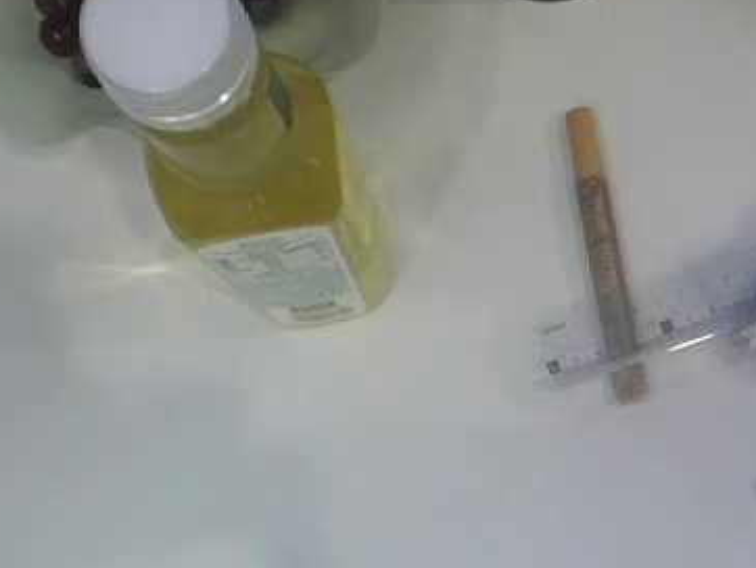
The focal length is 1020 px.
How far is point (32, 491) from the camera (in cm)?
44.1
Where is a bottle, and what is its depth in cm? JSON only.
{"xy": [260, 186], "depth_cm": 30.3}
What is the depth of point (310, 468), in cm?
43.5
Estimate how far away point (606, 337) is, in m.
0.43
